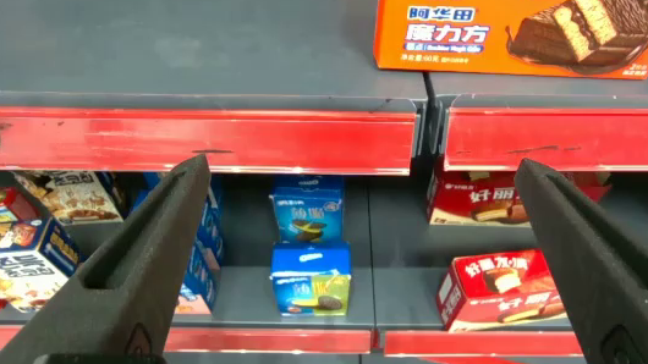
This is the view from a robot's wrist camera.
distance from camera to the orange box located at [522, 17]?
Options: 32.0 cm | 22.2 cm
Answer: 22.2 cm
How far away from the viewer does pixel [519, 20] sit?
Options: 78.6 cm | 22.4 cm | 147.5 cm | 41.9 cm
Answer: 22.4 cm
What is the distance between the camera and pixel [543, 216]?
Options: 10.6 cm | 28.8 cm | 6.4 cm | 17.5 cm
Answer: 10.6 cm
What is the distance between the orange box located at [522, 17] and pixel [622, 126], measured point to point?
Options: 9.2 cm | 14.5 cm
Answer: 9.2 cm
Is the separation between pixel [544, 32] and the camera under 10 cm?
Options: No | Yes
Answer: No
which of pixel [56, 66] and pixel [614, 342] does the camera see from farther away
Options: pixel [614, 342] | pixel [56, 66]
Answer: pixel [56, 66]
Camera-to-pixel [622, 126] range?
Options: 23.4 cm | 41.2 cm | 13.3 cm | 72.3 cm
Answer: 23.4 cm
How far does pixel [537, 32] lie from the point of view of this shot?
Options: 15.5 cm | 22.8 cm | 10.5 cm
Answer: 22.8 cm
